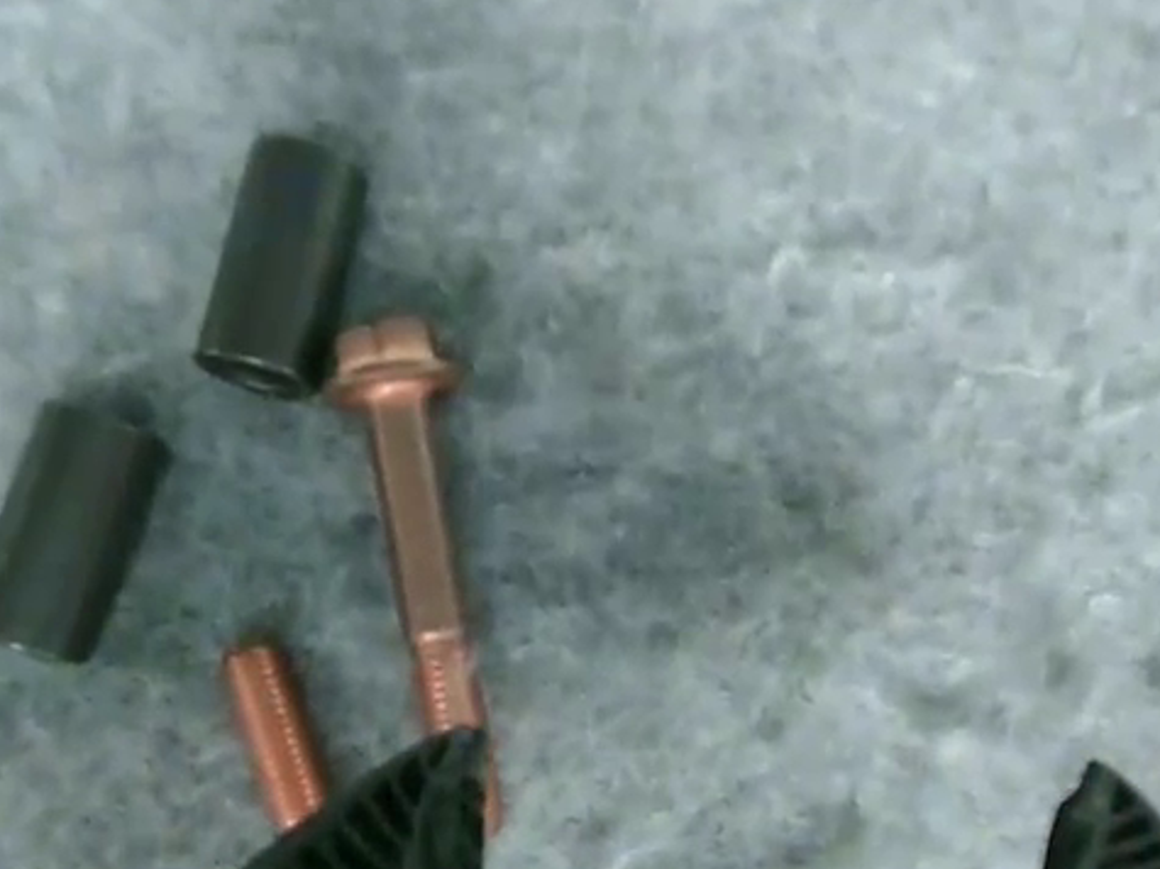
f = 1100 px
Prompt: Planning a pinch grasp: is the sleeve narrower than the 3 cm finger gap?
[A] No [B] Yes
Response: B

